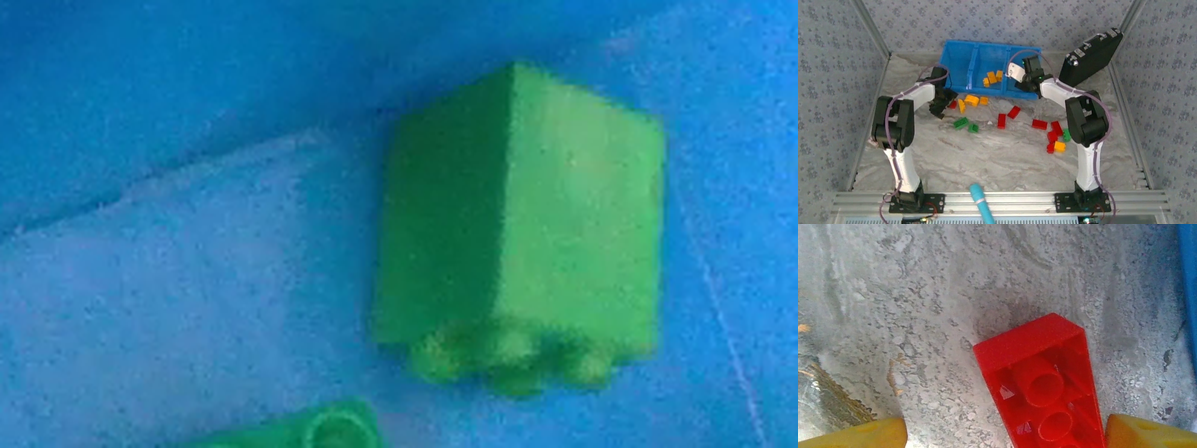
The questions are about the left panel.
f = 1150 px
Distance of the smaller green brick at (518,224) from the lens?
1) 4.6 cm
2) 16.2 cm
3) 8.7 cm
2
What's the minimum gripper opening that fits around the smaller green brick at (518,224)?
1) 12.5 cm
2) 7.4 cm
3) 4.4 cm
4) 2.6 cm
3
